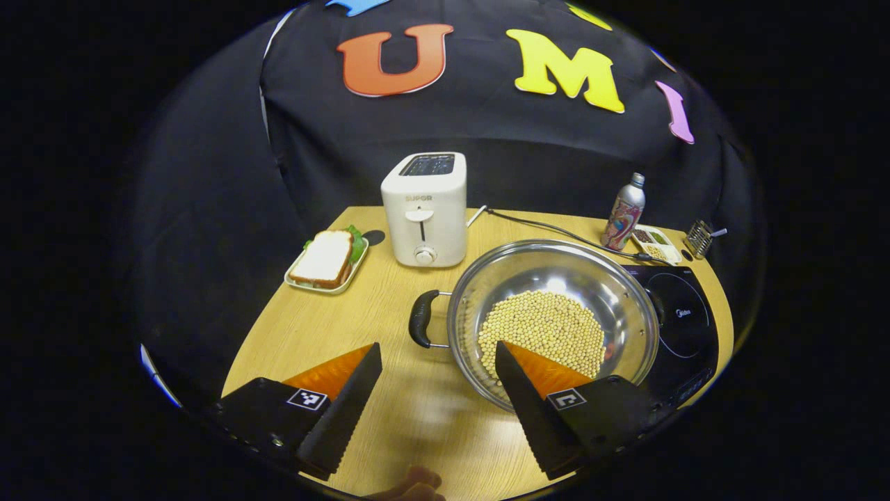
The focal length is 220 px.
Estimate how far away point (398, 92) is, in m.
0.392
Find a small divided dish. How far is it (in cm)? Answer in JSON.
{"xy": [288, 280], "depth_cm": 31.3}
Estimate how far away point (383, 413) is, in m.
0.176
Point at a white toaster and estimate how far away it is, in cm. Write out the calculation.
Pixel: (425, 185)
Endpoints: (385, 209), (465, 209)
Apparent span = 465 - 385 = 80 px
Real span ≈ 10.7 cm
Distance from the camera = focal length · real span / apparent span = 220 · 10.7 / 80 = 29.4 cm
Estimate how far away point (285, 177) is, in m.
0.525
